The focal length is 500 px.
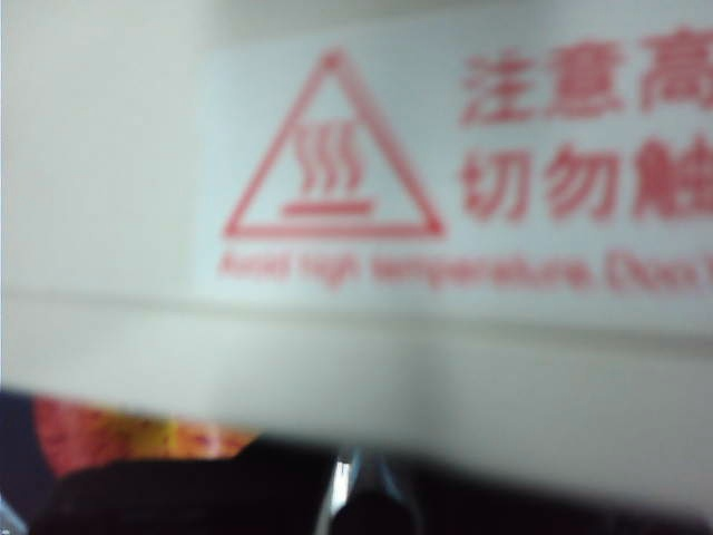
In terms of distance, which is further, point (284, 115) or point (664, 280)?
point (284, 115)

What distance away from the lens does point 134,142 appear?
5.38 inches

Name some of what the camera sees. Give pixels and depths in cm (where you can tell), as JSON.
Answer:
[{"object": "red heat-warning label", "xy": [446, 167], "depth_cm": 10.7}, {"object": "apple", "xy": [123, 435]}]

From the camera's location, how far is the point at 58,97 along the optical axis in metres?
0.15

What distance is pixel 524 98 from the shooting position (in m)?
0.10

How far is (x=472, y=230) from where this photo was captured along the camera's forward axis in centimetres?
10.5

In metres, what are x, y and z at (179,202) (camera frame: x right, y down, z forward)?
(-0.048, -0.017, 0.130)

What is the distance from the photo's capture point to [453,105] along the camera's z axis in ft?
0.35

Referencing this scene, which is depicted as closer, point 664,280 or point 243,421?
point 664,280

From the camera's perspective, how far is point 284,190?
11.9cm

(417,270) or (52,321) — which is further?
(52,321)

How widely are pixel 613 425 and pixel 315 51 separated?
101mm

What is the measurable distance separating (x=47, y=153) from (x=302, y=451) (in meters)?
0.12

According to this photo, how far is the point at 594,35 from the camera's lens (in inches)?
3.87

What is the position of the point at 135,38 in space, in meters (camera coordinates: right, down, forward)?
(-0.063, -0.063, 0.139)

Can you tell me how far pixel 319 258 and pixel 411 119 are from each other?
0.04 meters

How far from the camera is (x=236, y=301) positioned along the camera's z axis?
123 mm
